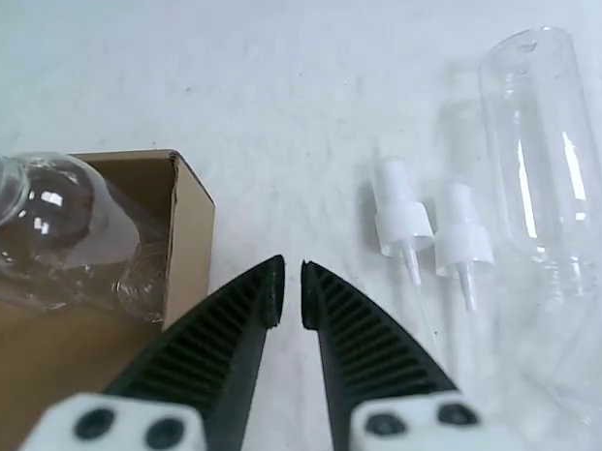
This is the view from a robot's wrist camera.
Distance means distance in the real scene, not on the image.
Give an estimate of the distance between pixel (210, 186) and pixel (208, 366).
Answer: 5.7 in.
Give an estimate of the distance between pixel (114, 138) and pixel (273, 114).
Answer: 3.6 in.
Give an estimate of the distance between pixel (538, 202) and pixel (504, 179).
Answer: 0.7 in.
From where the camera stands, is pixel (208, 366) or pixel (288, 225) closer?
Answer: Pixel (208, 366).
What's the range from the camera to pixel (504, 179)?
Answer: 8.1 in.
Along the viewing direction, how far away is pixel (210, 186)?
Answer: 8.9 in.
